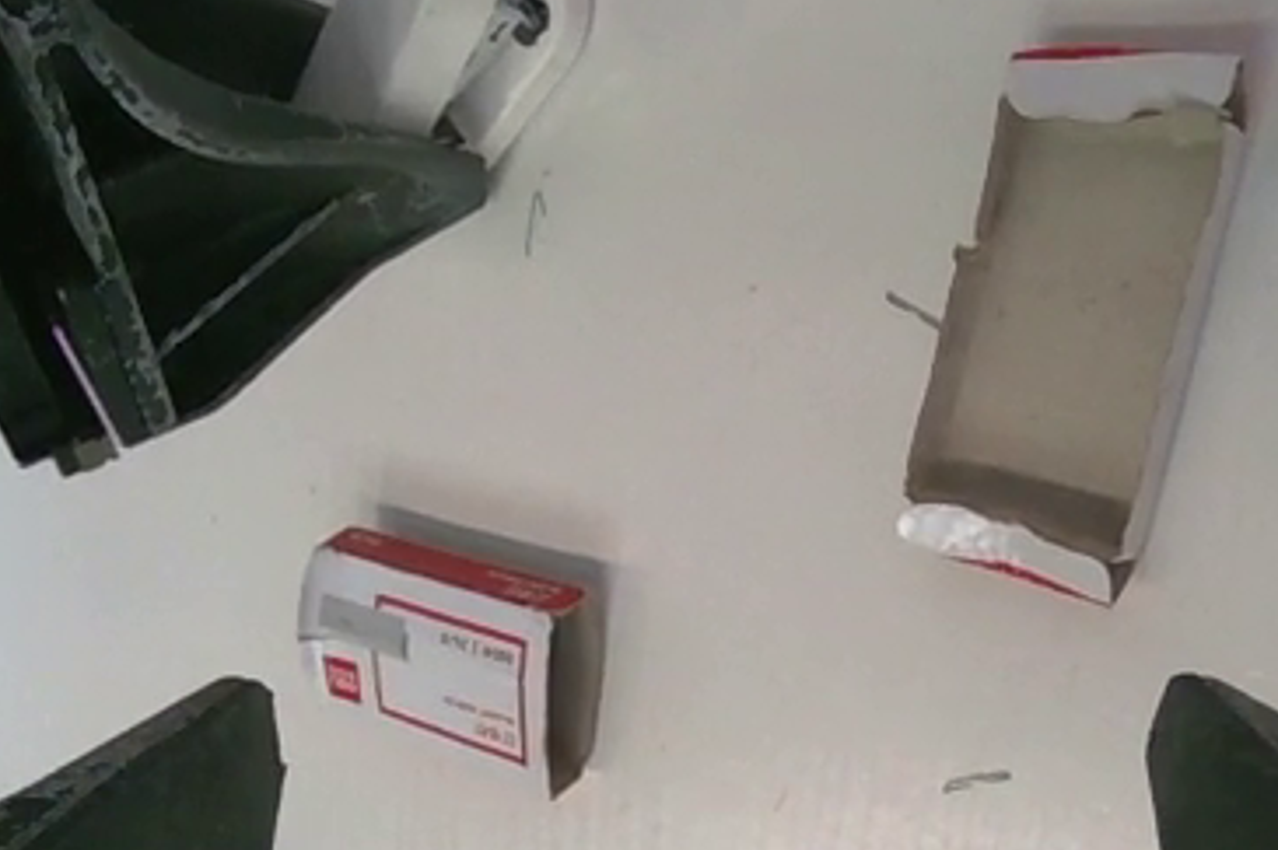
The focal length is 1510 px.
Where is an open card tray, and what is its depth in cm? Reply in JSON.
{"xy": [1073, 341], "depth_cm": 23.5}
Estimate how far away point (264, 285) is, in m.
0.265
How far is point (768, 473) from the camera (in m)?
0.270
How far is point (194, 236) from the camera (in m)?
0.247
